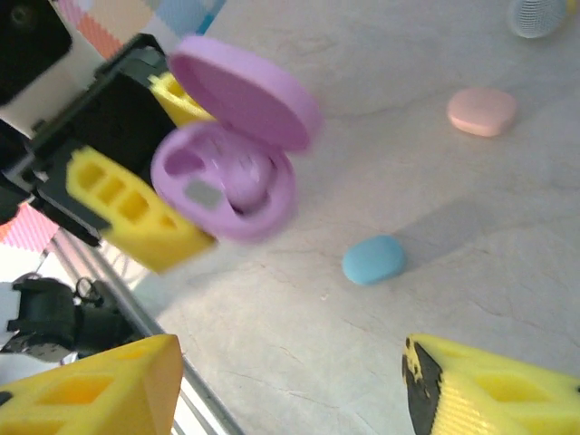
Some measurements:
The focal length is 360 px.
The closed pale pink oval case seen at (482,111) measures 6 cm across.
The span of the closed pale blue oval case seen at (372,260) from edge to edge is 4 cm.
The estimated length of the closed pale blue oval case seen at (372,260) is 6 cm.
